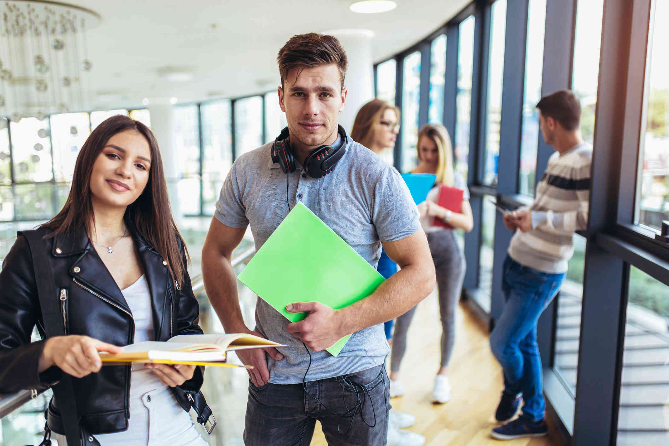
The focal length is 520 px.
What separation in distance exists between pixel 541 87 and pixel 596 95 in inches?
43.6

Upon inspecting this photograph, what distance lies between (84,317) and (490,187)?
4031 millimetres

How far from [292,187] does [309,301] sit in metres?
0.29

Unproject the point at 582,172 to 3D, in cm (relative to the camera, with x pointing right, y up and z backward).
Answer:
(109, 22, -229)

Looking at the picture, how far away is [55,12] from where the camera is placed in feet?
16.6

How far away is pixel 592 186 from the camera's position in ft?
6.93

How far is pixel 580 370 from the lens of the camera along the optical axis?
7.24ft

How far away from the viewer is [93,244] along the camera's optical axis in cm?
121

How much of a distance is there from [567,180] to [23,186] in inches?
304

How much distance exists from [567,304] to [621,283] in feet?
3.05

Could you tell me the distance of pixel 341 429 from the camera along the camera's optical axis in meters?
1.36

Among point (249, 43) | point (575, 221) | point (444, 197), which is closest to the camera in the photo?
point (575, 221)

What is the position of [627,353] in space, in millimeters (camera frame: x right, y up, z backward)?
(1222, -543, -2158)

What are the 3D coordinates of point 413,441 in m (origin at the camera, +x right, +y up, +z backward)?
(0.39, -1.09, -2.59)

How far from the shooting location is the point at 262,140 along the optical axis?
40.0 ft

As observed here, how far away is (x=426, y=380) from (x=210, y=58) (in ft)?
19.8

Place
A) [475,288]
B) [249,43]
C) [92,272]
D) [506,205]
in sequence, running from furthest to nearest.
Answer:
[249,43] → [475,288] → [506,205] → [92,272]

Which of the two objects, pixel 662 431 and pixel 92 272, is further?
pixel 662 431

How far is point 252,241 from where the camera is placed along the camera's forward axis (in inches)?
111

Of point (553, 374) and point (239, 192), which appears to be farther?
point (553, 374)

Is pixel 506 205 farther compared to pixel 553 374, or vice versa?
pixel 506 205

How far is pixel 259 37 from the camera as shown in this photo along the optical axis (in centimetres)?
625

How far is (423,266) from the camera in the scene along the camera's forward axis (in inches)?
49.6
